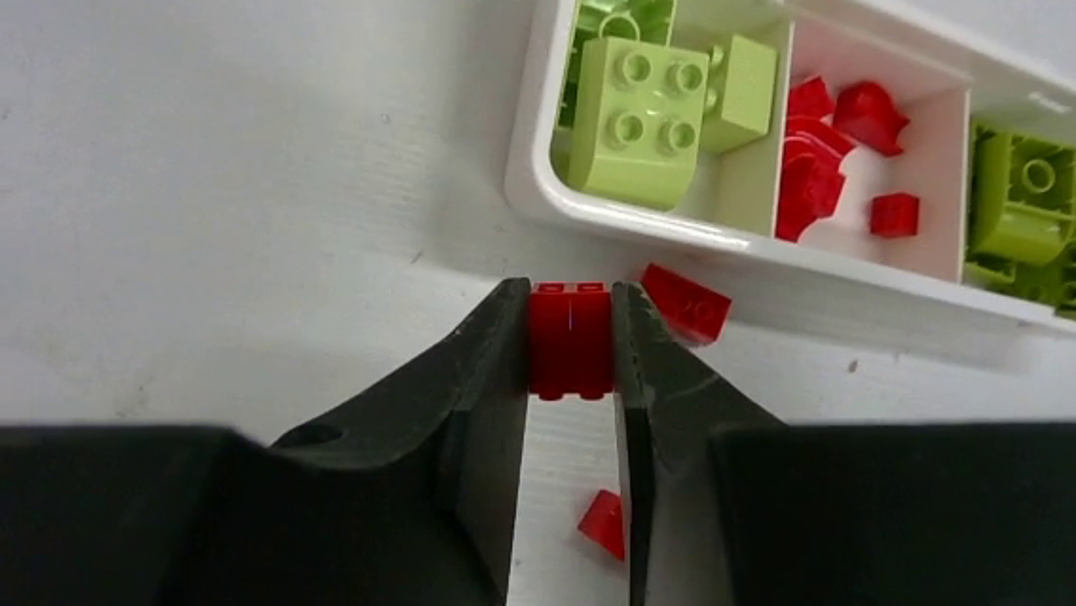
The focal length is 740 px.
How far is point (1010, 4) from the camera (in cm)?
37.2
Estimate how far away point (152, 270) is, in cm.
20.3
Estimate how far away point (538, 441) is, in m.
0.24
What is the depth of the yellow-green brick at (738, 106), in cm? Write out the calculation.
Physical size ≈ 3.7 cm
Opposite edges: (734, 147), (746, 39)
Size in the image = √((746 − 734)² + (147 − 39)²) = 109 px
Depth = focal length × physical size / size in the image = 740 × 3.7 / 109 = 25.1 cm
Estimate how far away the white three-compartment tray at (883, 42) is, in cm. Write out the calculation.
Physical size ≈ 11.4 cm
Opposite edges: (807, 300), (922, 14)
Size in the image = √((922 − 807)² + (300 − 14)²) = 308 px
Depth = focal length × physical size / size in the image = 740 × 11.4 / 308 = 27.4 cm
